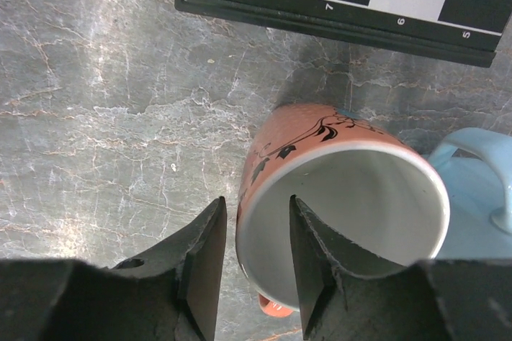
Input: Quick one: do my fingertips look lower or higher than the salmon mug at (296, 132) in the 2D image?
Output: lower
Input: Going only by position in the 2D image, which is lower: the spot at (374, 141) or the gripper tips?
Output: the gripper tips
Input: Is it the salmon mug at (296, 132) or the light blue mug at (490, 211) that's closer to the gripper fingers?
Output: the salmon mug
